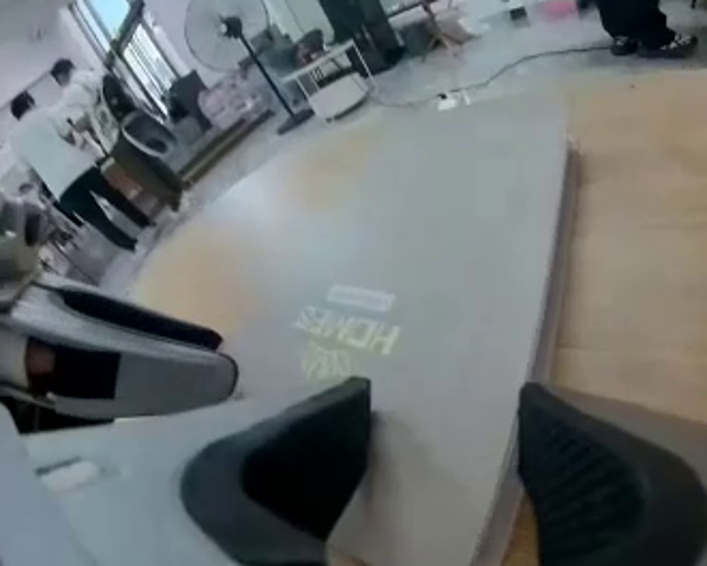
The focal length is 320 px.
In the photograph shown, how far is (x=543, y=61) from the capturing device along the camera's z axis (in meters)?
1.44

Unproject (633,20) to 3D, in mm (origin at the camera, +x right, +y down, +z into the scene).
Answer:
(1268, -1241, 847)

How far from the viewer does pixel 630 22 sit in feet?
2.83

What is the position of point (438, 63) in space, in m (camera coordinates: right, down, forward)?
(0.668, -1.945, 2.406)

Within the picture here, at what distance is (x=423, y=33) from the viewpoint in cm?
276.9

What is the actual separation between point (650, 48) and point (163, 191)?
412.7cm

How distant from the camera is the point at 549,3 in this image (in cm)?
183.3

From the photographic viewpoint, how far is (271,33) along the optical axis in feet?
12.45

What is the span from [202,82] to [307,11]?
2.37 meters

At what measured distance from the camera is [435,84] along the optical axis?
2.01 meters

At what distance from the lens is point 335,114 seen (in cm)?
257.1

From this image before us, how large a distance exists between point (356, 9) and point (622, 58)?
8.988 feet

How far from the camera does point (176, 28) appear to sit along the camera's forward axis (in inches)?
190.02

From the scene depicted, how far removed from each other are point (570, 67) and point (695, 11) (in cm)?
119.5

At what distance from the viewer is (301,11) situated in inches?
152.40

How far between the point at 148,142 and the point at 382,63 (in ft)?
8.17

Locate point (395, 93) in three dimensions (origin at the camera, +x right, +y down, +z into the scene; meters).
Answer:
(0.279, -1.527, 2.347)

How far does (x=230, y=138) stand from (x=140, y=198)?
59.88 inches
